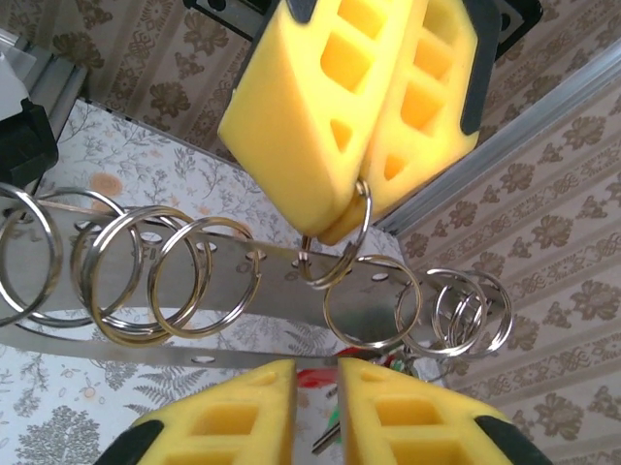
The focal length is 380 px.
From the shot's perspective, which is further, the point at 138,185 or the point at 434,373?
the point at 434,373

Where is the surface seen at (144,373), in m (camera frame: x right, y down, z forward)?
(-0.179, 0.150, 0.398)

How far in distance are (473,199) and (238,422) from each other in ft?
2.839

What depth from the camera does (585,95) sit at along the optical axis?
2.321 ft

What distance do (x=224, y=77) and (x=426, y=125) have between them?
24.29 inches

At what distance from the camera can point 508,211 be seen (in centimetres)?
77.2

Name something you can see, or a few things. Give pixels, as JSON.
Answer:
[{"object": "keyring", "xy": [338, 254]}]

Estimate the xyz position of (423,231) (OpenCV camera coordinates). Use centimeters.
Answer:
(27.1, -0.3, 93.4)

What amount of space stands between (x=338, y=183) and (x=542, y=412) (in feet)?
2.401

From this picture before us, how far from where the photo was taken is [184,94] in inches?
25.29

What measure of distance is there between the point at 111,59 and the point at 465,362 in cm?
82.5

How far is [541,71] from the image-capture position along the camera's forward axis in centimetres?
69.2

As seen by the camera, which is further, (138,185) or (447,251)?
(447,251)

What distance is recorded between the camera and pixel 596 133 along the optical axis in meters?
0.680

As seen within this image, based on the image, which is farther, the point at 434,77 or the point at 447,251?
the point at 447,251

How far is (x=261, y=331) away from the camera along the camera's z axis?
0.523 meters

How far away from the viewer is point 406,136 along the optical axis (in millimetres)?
75

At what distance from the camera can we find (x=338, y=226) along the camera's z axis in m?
0.073
